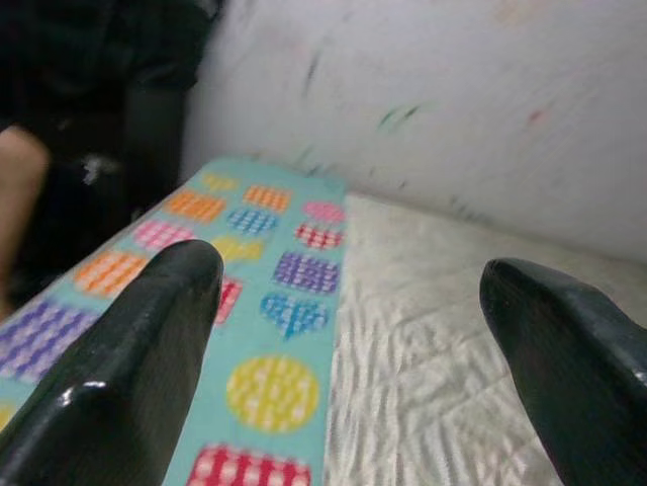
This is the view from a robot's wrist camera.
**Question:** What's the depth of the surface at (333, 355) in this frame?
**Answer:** About 66.1 centimetres

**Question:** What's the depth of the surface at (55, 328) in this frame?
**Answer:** About 57.6 centimetres

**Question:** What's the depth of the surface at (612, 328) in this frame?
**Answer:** About 6.5 centimetres

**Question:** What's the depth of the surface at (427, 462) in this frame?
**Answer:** About 52.6 centimetres

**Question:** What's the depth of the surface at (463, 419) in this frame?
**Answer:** About 60.7 centimetres

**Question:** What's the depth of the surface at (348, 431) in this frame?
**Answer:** About 54.0 centimetres

